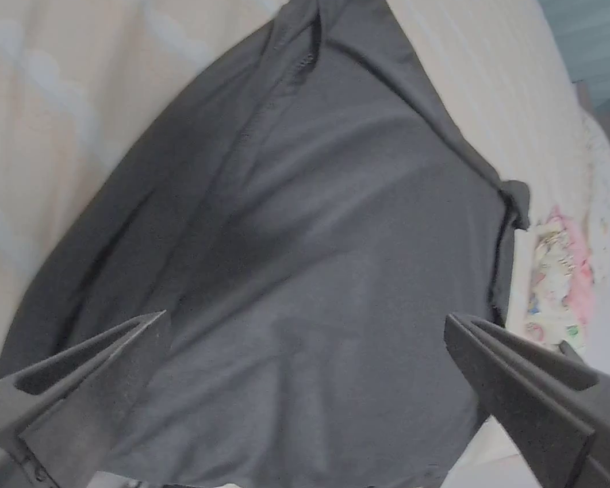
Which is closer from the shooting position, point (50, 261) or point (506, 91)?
point (50, 261)

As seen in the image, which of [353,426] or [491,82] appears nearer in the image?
[353,426]

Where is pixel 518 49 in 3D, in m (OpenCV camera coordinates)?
(0.465, -0.389, 0.459)

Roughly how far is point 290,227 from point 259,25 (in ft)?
0.457

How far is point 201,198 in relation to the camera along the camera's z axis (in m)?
0.158

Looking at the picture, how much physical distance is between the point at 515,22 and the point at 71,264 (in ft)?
2.811

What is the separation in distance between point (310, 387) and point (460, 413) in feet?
0.996

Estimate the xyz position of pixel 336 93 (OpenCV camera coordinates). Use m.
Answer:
(0.024, -0.110, 0.202)

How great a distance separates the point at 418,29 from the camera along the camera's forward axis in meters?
0.256

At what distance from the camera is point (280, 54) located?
0.169 meters

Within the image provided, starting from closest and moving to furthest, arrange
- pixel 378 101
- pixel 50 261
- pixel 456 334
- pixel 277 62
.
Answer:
1. pixel 456 334
2. pixel 50 261
3. pixel 277 62
4. pixel 378 101

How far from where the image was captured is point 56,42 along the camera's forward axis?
0.104 m

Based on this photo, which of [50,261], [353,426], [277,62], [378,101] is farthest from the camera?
[353,426]

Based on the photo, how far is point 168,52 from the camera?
0.137 meters

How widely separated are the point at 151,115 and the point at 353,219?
154 mm

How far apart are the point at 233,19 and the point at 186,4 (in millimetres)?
32

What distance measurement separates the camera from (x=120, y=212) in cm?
13.3

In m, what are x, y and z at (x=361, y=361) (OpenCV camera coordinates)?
(0.046, 0.099, 0.246)

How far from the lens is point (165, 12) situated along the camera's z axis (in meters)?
0.130

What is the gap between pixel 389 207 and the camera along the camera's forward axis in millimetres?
245

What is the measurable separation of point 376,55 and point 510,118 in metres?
0.354

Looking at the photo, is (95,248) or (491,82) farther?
(491,82)

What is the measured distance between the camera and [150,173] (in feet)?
0.455
